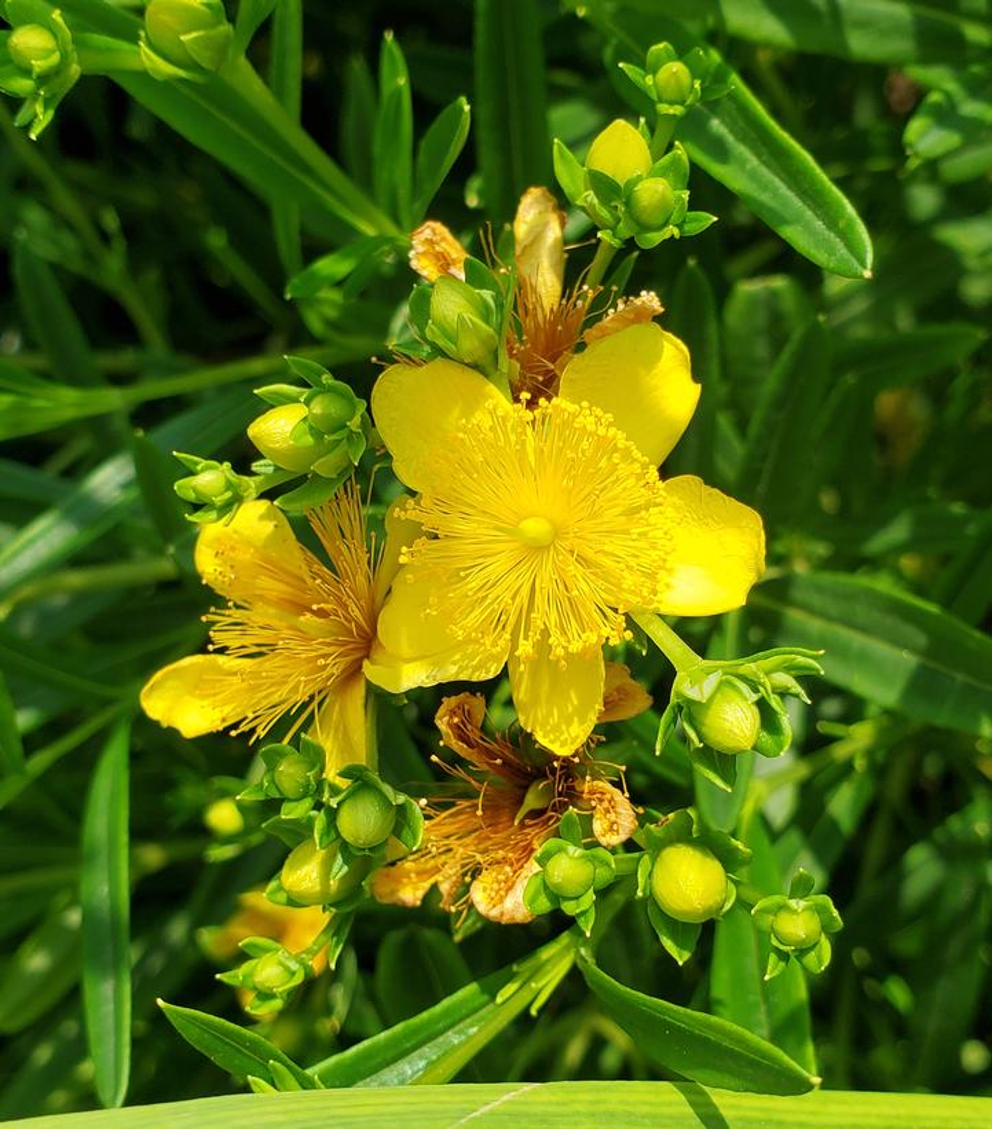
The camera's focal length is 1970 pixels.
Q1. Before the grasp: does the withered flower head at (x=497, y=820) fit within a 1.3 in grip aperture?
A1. yep

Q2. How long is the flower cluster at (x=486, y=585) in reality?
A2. I'd guess 2.4 in.

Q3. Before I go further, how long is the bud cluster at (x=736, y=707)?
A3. It's 0.5 in long.

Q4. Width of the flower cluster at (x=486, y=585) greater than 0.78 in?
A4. yep

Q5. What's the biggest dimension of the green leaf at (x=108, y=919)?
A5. I'd say 1.2 in.

